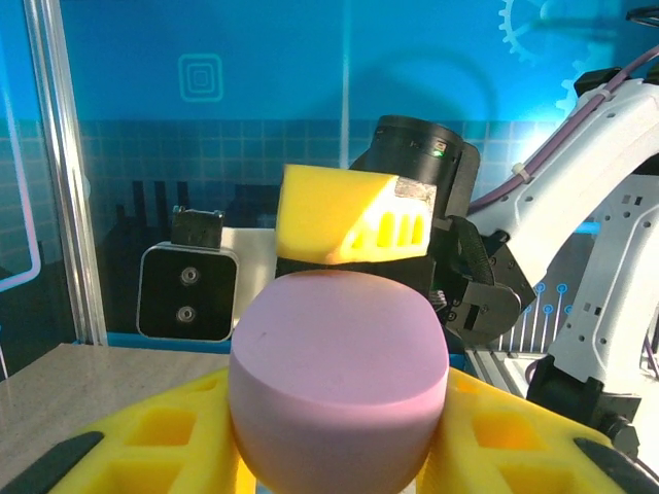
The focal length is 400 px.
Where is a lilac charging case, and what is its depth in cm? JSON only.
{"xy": [340, 364], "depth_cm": 6.8}
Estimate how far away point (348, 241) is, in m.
0.100
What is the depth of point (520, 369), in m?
0.671
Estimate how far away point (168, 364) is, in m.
0.676
